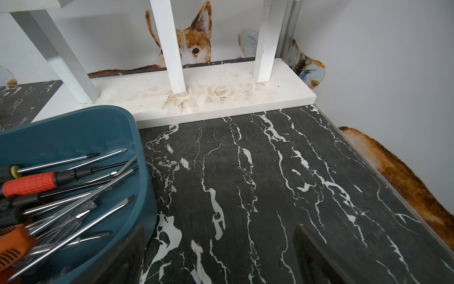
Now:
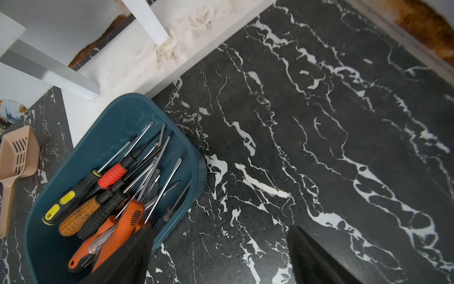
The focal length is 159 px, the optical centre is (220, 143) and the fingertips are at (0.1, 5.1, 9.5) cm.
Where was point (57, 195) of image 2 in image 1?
out of view
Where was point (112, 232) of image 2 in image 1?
out of view
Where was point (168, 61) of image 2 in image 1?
[174, 107]
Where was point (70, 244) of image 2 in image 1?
out of view
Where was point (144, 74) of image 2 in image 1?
[146, 106]
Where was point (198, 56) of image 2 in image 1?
[203, 115]
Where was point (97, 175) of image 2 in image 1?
[14, 174]
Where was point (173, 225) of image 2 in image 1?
out of view
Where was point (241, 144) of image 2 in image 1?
[208, 218]
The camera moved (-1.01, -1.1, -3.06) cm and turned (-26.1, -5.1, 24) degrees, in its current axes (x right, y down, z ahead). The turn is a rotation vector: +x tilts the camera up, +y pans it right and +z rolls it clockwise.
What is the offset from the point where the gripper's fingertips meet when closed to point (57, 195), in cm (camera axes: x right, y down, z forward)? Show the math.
Same point in image 1: out of view, so can't triangulate
Estimated depth ≈ 22.5 cm
Right of the camera ≈ -23.3 cm
Down from the camera ≈ 6.8 cm
From the fingertips = (right, down, depth) − fingertips = (-23.3, 6.8, 22.5) − (0.1, 5.1, 9.5) = (-23.4, 1.7, 13.0) cm
Between the fingers? no
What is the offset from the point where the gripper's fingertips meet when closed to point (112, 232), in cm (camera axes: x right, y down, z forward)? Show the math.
Same point in image 1: out of view, so can't triangulate
Estimated depth ≈ 20.3 cm
Right of the camera ≈ -13.8 cm
Down from the camera ≈ 10.5 cm
From the fingertips = (right, down, depth) − fingertips = (-13.8, 10.5, 20.3) − (0.1, 5.1, 9.5) = (-13.9, 5.4, 10.8) cm
Between the fingers? no
